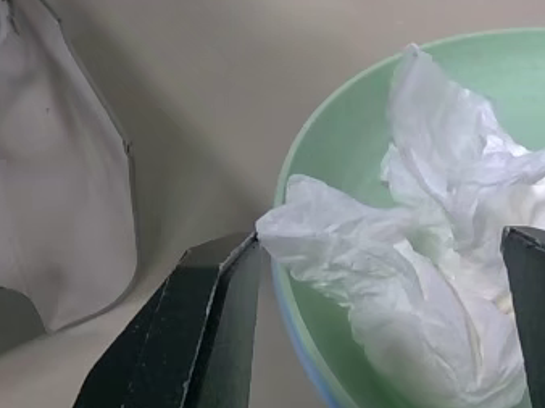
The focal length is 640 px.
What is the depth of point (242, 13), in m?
0.282
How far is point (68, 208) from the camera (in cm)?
19.9
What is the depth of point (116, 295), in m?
0.175
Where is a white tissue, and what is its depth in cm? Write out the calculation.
Pixel: (415, 270)
Edge pixels: (358, 341), (528, 152)
Size in pixels = √((528 − 358)² + (341 − 152)²) = 254 px
Physical size ≈ 5.2 cm
Distance = focal length × physical size ÷ size in pixels = 640 × 5.2 ÷ 254 = 13.1 cm
